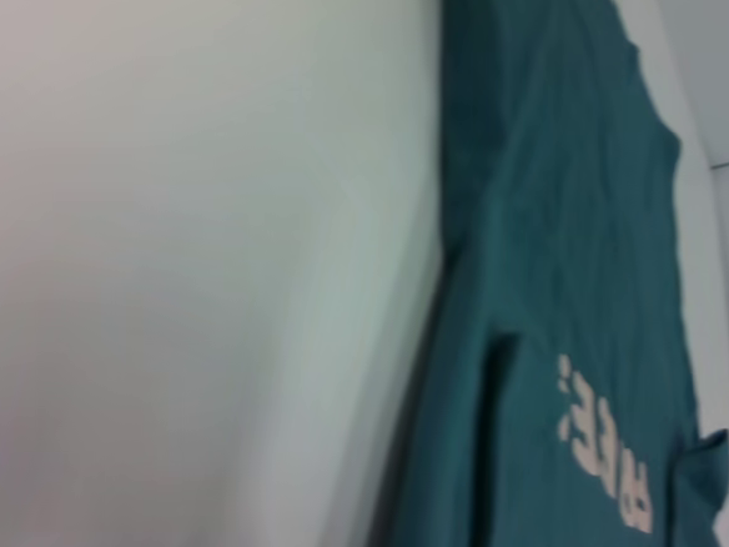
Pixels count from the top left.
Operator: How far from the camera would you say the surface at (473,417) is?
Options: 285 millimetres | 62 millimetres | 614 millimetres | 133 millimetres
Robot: 285 millimetres
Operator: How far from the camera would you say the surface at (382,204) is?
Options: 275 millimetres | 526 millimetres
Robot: 275 millimetres
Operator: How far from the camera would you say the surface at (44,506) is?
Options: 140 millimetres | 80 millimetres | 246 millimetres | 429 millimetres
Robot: 140 millimetres
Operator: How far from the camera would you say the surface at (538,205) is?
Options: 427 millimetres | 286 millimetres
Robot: 427 millimetres
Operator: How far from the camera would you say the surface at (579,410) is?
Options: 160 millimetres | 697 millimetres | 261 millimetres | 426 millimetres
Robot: 426 millimetres
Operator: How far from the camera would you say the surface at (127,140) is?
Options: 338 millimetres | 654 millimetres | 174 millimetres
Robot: 174 millimetres
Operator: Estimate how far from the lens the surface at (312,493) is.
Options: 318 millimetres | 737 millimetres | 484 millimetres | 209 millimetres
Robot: 209 millimetres
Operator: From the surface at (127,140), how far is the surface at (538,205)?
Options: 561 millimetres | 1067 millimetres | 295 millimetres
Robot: 295 millimetres
